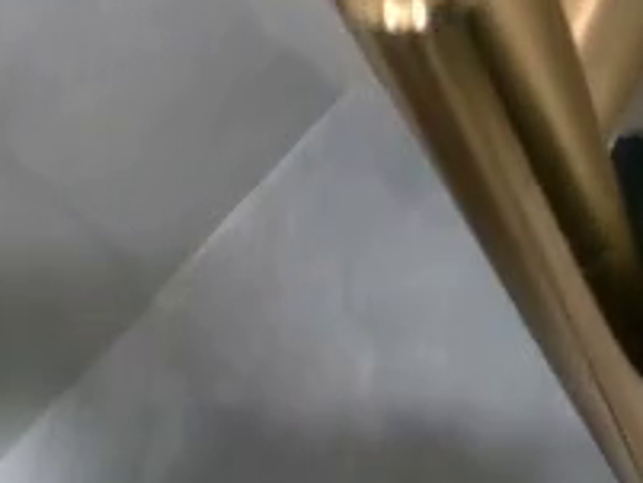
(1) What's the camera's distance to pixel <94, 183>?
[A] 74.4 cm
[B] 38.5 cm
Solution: [A]
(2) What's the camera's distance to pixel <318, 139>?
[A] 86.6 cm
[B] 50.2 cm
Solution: [A]
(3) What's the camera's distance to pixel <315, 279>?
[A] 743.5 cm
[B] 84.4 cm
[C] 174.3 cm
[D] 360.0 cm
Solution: [B]
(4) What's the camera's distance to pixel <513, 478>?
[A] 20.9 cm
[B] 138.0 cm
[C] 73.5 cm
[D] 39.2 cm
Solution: [C]
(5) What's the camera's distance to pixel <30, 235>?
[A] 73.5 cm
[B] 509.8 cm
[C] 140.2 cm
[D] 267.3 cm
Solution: [A]
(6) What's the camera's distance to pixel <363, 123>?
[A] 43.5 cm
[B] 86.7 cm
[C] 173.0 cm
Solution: [B]
